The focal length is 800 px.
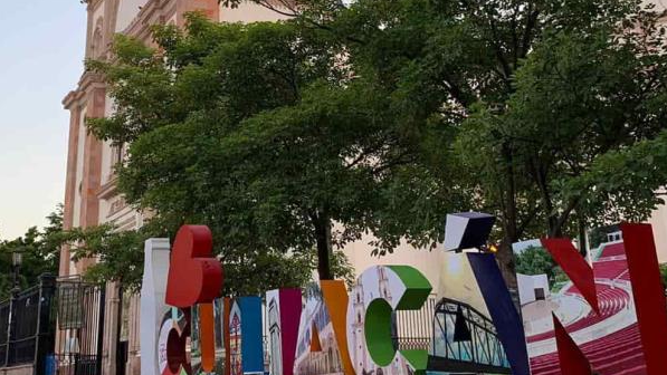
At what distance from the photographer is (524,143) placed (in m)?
8.96

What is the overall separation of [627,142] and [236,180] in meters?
6.42

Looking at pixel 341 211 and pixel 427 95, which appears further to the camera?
pixel 341 211

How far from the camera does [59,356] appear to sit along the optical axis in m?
18.9

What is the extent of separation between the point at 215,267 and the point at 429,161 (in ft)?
14.5

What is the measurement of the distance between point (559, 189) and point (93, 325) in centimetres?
1433

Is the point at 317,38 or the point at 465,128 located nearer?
the point at 465,128

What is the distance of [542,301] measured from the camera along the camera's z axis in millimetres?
6551

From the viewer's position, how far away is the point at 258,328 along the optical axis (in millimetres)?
9945

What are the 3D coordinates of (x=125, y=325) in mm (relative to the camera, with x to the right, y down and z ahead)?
(-7449, 4946, 28538)

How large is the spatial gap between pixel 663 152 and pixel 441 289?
2.21m

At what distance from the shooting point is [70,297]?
61.6 feet

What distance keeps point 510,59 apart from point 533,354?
17.0 ft

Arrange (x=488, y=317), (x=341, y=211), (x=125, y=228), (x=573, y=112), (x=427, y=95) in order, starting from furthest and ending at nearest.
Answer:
(x=125, y=228) > (x=341, y=211) > (x=427, y=95) > (x=573, y=112) > (x=488, y=317)

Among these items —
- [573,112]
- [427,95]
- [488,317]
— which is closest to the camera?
[488,317]

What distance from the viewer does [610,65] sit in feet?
27.2

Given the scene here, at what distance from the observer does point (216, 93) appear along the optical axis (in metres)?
14.8

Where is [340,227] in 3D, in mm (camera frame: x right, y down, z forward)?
(175, 1133, 23250)

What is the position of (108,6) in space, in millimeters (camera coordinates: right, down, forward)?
(-10562, -8542, 36854)

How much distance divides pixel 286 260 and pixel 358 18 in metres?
7.90

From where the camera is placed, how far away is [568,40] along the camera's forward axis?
821 centimetres

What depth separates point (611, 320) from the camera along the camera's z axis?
19.8ft

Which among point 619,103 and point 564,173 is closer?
point 619,103
